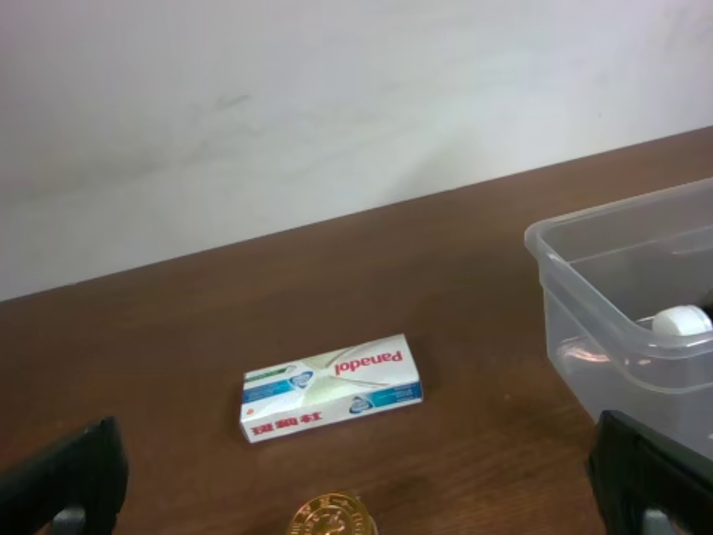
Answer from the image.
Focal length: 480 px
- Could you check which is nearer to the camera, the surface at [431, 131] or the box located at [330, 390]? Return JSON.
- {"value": "box located at [330, 390]"}
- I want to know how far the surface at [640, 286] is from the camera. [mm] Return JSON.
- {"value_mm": 331}
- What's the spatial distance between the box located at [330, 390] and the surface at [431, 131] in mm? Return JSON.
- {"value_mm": 395}
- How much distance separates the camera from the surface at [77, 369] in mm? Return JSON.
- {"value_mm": 463}
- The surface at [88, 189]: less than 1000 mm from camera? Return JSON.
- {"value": true}
